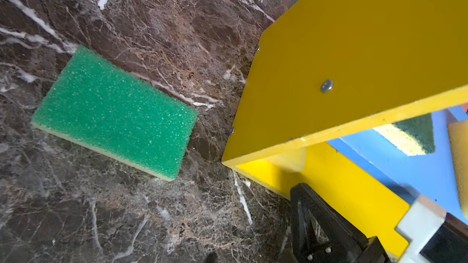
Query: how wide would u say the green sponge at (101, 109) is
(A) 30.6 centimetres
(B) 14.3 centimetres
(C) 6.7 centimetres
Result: (C)
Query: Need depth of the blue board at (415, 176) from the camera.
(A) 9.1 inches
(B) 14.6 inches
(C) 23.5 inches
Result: (A)
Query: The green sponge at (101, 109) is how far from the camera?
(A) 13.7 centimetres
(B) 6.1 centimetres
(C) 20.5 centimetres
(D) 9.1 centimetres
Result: (C)
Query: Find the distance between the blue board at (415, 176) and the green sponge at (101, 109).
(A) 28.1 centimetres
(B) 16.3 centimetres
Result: (A)
